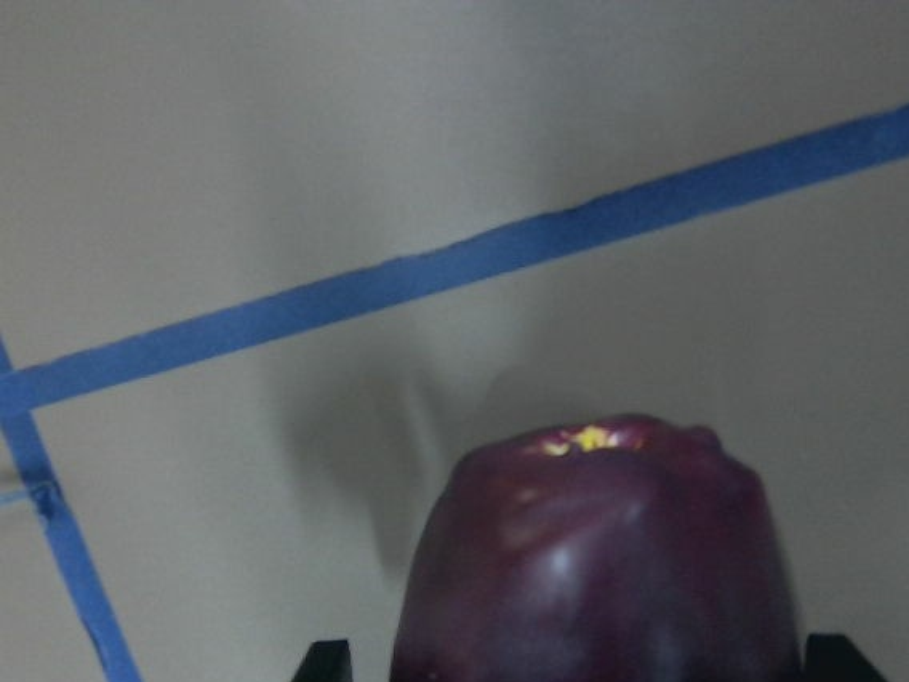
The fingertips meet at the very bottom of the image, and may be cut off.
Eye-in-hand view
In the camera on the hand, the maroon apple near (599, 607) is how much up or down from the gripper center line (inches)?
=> The up/down offset of the maroon apple near (599, 607) from the tool axis, in the gripper's own frame, is 0.8 inches up.
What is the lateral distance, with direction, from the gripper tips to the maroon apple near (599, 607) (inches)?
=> Taken left-right from the claw, the maroon apple near (599, 607) is located 0.1 inches right.
